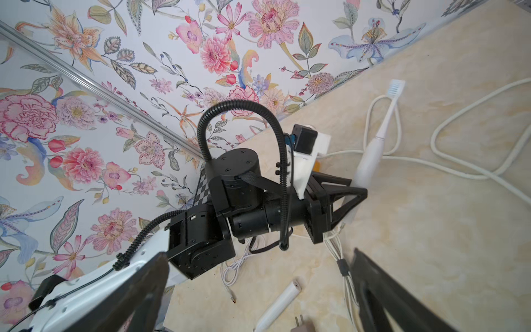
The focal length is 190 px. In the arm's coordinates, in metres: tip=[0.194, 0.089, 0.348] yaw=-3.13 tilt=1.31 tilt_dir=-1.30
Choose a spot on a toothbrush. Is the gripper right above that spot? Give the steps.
Toothbrush: pixel (371, 158)
Spot straight below the gripper: (415, 318)
Gap right in the picture ≈ 0.054 m (as if seen from straight overhead; perspective puts the point's pixel left of the landing spot)
Gap up in the picture ≈ 0.157 m
Picture right, in the arm's axes = (cos(yaw), sin(yaw)) = (cos(-3.13), sin(-3.13)) = (-1.000, -0.012)
Picture up, in the arm's axes = (-sin(yaw), cos(yaw)) = (0.012, -1.000)
Move = gap right × picture right + gap up × picture up = 0.054 × (-1.000, -0.012) + 0.157 × (0.012, -1.000) = (-0.052, -0.158) m
New position = tip + move = (0.194, 0.089) + (-0.052, -0.158) = (0.142, -0.069) m
Length of the move = √((-0.052)² + (-0.158)²) = 0.166 m
Lined up (within 0.02 m)? 0.166 ≥ 0.02, so no
